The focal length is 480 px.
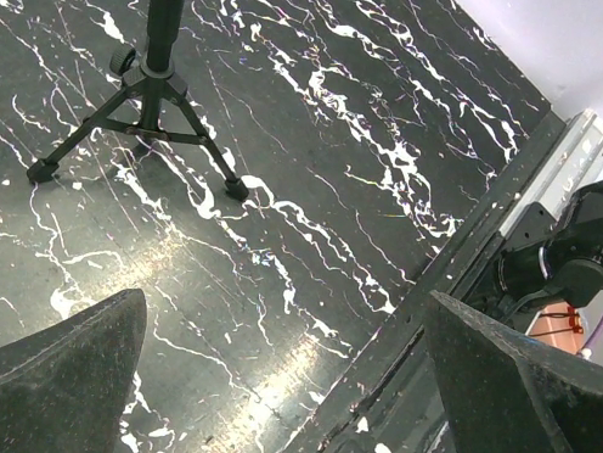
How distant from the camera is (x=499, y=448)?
0.097 meters

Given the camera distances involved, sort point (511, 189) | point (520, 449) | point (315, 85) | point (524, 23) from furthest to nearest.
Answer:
point (524, 23), point (511, 189), point (315, 85), point (520, 449)

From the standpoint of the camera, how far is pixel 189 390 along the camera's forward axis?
1.133ft

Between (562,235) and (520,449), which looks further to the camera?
(562,235)

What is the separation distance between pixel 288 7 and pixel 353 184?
20.4 cm

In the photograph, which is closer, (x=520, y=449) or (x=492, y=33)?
(x=520, y=449)

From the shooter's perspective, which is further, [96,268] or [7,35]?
[7,35]

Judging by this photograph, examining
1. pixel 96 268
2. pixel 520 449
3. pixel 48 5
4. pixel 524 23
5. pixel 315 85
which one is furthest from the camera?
pixel 524 23

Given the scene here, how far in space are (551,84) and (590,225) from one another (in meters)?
0.327

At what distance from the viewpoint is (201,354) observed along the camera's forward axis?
35.7 cm

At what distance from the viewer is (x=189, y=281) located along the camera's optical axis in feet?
1.220

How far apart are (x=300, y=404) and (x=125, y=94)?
0.863ft

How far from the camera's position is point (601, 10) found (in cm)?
54.5

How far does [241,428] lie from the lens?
1.147 feet

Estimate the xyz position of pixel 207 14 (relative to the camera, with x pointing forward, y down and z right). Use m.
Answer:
(0.465, -0.205, -0.091)

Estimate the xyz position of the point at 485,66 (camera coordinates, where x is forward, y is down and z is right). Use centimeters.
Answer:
(59.0, -19.4, 22.4)

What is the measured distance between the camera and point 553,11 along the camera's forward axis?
57.2 cm

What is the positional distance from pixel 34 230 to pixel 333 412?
0.886ft

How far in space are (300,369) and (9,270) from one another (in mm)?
229

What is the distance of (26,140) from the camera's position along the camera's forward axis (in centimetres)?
36.3

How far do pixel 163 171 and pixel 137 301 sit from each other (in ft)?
0.883

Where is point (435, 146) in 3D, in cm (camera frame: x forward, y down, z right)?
(51.7, -8.5, 14.4)

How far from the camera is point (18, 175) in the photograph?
352 mm
